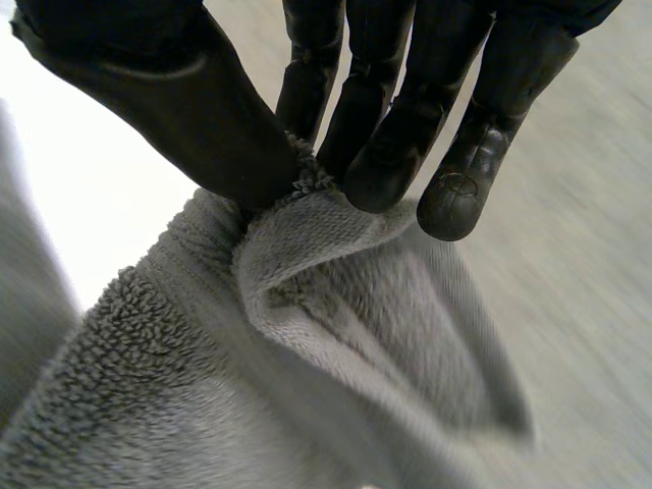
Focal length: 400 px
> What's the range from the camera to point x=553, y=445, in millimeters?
about 498 mm
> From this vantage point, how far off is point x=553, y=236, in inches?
about 20.2 in
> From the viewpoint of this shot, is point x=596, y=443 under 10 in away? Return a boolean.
false
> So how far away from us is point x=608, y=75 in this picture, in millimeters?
about 500 mm
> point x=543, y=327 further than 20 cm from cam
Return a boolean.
true
